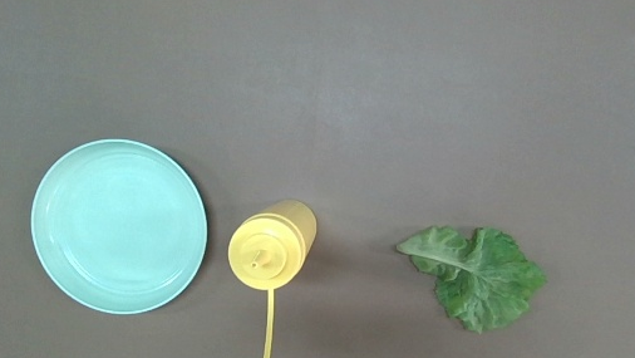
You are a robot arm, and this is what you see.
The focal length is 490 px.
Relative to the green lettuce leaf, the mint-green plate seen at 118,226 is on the left in the image.
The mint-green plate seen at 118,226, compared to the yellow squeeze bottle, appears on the left side in the image.
